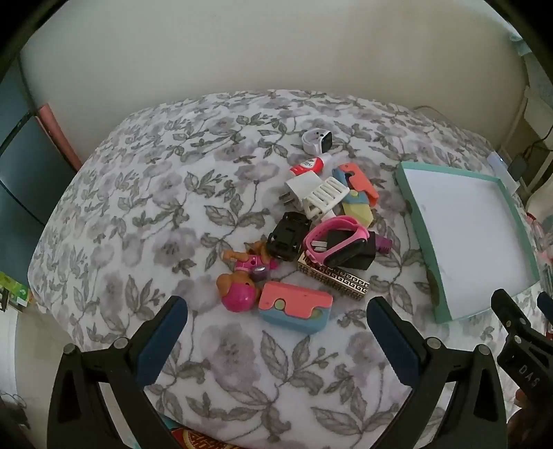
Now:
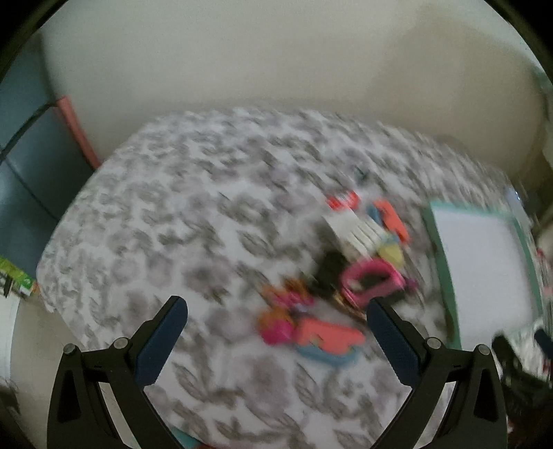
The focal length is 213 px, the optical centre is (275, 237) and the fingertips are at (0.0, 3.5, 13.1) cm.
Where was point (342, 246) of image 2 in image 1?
[305, 208]
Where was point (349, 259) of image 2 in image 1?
[312, 219]
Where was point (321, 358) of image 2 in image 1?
[289, 325]
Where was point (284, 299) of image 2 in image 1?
[244, 263]
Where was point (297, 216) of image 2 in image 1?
[262, 186]
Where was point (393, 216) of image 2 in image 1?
[361, 178]
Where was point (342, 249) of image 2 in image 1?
[305, 211]
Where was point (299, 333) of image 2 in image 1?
[261, 297]
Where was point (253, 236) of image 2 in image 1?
[219, 209]
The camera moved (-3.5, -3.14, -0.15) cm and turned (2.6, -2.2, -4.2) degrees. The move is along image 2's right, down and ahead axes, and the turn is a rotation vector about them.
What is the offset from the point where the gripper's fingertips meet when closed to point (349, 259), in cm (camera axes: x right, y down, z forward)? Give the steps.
Match in image 1: (312, 219)
Lens distortion: too large to triangulate
Estimated depth ≈ 24.3 cm
Right of the camera ≈ 8.9 cm
Down from the camera ≈ 2.6 cm
Offset = (right, down, depth) − fingertips = (8.9, 2.6, 24.3) − (0.0, 3.5, 13.1) = (8.9, -0.9, 11.2) cm
Between the fingers? no
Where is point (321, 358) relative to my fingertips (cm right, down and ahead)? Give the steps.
Match in image 1: (289, 325)
Lens distortion: too large to triangulate
Estimated depth ≈ 19.0 cm
Right of the camera ≈ 4.7 cm
Down from the camera ≈ 12.5 cm
Offset = (right, down, depth) − fingertips = (4.7, 12.5, 19.0) − (0.0, 3.5, 13.1) = (4.7, 9.0, 5.9) cm
Between the fingers? no
